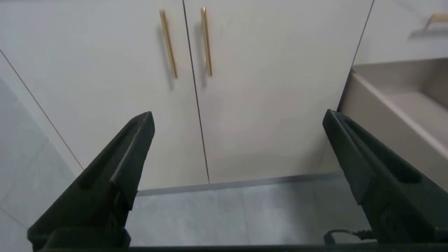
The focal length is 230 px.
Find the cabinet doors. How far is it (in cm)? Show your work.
Pixel: (189, 83)
Edge pixels: (34, 99), (194, 83)
Size in the image = √((194 - 34)² + (99 - 83)²) = 161 px
Real size ≈ 39.1 cm
Depth = focal length · real size / size in the image = 230 · 39.1 / 161 = 55.9 cm
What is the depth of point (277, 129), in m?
0.699
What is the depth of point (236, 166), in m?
0.794
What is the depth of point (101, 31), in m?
0.475
